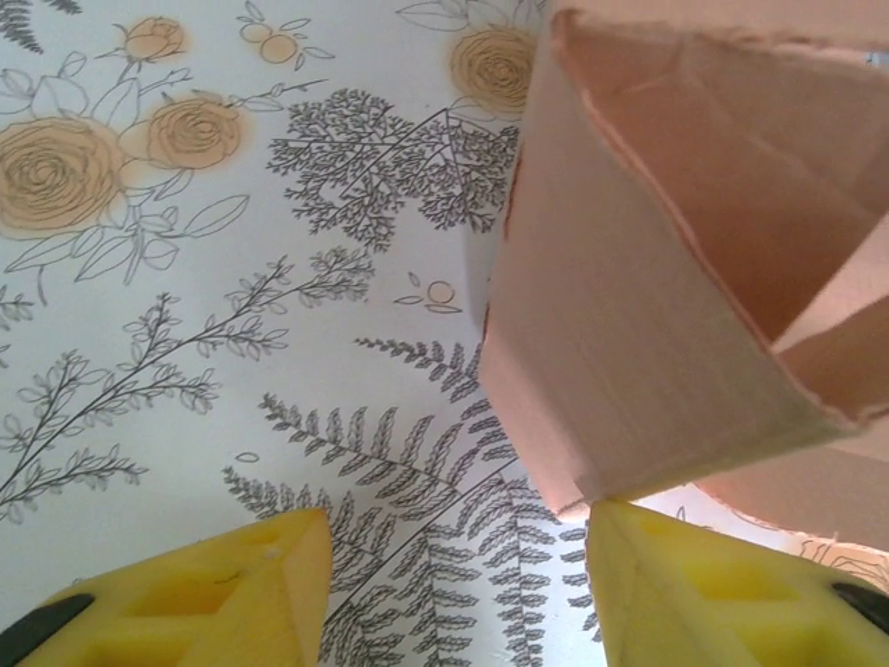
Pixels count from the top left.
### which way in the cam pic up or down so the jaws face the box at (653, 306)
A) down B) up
B)

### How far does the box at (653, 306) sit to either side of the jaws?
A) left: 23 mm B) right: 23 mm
B)

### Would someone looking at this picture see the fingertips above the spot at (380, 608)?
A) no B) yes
B)

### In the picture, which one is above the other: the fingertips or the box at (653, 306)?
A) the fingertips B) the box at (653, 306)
B)

